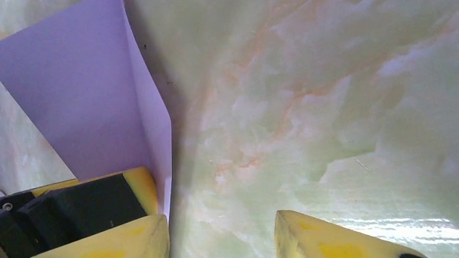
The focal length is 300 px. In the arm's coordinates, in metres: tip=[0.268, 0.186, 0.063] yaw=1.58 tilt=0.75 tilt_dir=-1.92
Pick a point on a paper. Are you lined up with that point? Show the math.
Paper: pixel (74, 71)
Going straight down, the gripper lands at: (297, 174)
Error right in the image ≈ -0.138 m
Error up in the image ≈ 0.044 m
Image right, in the arm's axes = (cos(yaw), sin(yaw)) = (cos(1.58), sin(1.58)) = (-0.009, 1.000)
Image up, in the arm's axes = (-sin(yaw), cos(yaw)) = (-1.000, -0.009)
Move = error right × image right + error up × image up = -0.138 × (-0.009, 1.000) + 0.044 × (-1.000, -0.009) = (-0.043, -0.138) m
Goal = tip + move = (0.268, 0.186) + (-0.043, -0.138) = (0.225, 0.048) m
Length of the move = √((-0.043)² + (-0.138)²) = 0.145 m
Lined up (within 0.02 m)? 0.145 ≥ 0.02, so no
